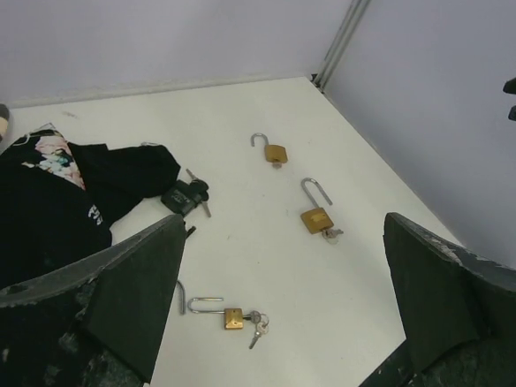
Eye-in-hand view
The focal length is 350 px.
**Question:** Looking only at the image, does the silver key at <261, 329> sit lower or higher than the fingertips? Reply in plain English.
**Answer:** The silver key at <261, 329> is lower in the image.

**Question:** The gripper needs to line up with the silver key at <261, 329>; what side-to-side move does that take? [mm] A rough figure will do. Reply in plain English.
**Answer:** Relative to the jaws, the side-to-side position of the silver key at <261, 329> is 37 millimeters to the left.

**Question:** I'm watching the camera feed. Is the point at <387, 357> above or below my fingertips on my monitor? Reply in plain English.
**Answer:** In the frame, the point at <387, 357> is below the fingertips.

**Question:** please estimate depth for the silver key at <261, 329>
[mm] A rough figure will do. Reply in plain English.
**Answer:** From the lens, the silver key at <261, 329> is about 522 millimeters away.

